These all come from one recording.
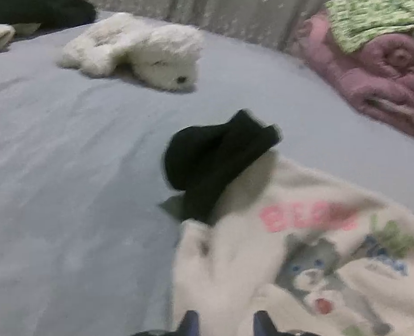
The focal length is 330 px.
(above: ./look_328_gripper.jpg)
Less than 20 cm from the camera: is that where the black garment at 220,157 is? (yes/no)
no
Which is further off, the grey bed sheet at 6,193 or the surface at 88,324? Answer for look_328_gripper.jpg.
the grey bed sheet at 6,193
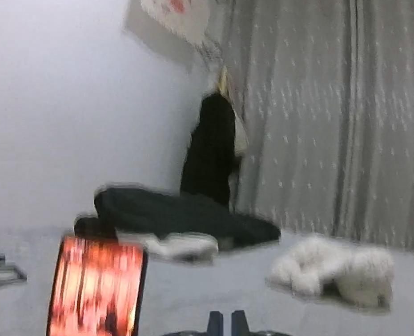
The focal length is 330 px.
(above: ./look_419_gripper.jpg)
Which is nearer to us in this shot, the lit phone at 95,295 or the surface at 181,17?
the lit phone at 95,295
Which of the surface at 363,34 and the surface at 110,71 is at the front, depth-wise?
the surface at 110,71
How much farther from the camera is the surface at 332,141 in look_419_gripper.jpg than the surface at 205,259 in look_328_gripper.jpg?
209.4 cm
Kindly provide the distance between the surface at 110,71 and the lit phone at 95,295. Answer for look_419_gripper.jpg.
roughly 185.4 cm
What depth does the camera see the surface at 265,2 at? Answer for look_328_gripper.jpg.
roughly 209.6 cm
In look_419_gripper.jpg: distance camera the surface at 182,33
roughly 235.9 cm
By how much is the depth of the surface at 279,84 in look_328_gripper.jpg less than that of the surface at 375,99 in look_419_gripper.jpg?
136.9 cm
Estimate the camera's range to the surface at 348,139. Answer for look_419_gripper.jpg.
roughly 226.9 cm
